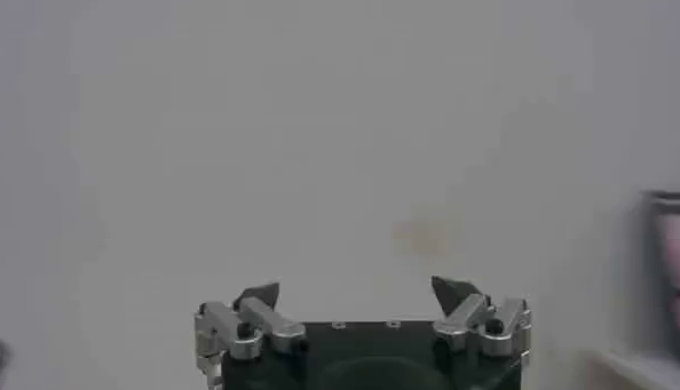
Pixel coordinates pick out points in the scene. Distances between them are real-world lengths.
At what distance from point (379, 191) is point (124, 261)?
422 mm

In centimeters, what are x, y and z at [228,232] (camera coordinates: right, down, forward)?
(-17.7, 6.0, 59.0)

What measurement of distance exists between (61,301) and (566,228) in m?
0.821

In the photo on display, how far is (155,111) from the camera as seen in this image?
59.4cm

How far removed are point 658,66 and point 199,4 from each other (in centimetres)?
76.9

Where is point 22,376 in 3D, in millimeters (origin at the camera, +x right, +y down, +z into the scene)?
(-499, 285, 576)

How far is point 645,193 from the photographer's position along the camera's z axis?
61.1cm

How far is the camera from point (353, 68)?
0.610 meters

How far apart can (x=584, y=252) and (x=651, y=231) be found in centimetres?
12.1

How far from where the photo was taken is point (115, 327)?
1.909 feet

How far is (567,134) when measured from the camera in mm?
613

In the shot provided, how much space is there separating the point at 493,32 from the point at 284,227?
0.471 metres

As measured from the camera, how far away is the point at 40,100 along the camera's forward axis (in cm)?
59.0

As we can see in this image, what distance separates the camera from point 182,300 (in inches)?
23.02

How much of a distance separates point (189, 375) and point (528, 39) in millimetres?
773

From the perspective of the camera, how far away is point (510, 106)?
0.613m

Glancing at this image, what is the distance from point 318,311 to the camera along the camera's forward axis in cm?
58.5

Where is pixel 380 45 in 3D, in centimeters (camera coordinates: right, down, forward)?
(6.6, -24.5, 61.2)
